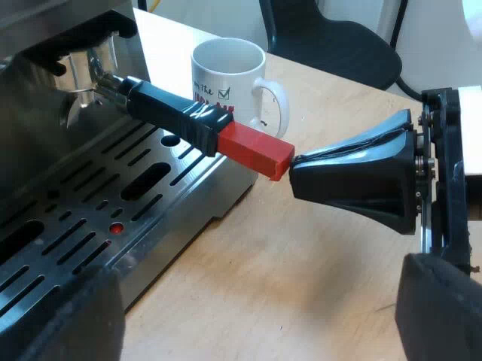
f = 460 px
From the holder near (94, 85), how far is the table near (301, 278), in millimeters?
230 mm
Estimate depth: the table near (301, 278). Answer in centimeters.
40.1 cm
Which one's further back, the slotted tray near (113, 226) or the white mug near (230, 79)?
The white mug
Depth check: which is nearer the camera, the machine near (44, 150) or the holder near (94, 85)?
The holder
